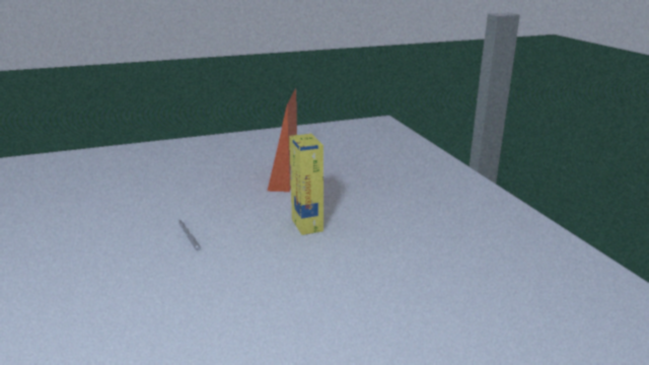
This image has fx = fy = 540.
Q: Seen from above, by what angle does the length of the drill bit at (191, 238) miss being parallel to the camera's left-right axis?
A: 61 deg.
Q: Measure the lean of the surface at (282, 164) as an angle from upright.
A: 0 deg.
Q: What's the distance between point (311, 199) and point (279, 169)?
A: 0.121 meters.
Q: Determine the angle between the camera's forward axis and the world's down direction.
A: 66 deg.
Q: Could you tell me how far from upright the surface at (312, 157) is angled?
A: 0 deg.
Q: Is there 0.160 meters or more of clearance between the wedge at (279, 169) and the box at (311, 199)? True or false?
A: False.
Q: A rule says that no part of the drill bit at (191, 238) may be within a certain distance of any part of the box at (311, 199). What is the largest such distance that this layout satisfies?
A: 0.110 meters.
